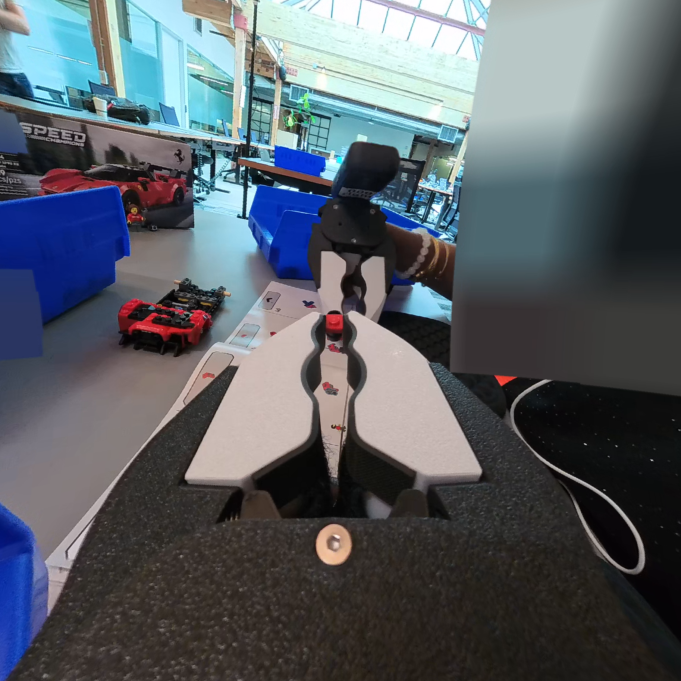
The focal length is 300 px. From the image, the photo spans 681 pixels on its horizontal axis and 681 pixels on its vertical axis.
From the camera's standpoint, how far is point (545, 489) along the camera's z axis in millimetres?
62

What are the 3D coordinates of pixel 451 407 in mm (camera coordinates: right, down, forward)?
(29, 18, 80)

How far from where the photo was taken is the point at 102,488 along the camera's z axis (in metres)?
0.16

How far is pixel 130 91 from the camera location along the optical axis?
411.7cm

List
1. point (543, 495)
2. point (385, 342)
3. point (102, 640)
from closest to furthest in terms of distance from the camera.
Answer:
point (102, 640)
point (543, 495)
point (385, 342)

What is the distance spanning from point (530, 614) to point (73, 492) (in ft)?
0.65

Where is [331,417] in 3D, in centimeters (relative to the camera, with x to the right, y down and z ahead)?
(-0.7, 5.8, 22.8)

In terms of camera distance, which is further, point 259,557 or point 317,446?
point 317,446

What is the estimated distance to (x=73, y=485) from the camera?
154 millimetres

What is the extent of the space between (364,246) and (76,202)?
0.25 meters

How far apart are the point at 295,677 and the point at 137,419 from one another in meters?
0.20

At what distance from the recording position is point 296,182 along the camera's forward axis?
175.5 cm

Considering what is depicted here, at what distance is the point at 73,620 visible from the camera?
0.04m

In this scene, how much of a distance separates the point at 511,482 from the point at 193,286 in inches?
14.51

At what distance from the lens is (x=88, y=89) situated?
12.209ft

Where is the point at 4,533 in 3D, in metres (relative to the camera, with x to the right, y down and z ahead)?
(-0.100, 0.058, 0.089)

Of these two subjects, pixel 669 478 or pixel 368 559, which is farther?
pixel 669 478

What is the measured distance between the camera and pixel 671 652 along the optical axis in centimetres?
13.6

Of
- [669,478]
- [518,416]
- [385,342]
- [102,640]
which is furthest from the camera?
[518,416]

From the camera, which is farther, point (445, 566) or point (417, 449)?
point (417, 449)

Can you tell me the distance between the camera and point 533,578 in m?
0.05

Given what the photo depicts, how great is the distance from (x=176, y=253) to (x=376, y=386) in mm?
481

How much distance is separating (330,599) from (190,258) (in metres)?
0.50
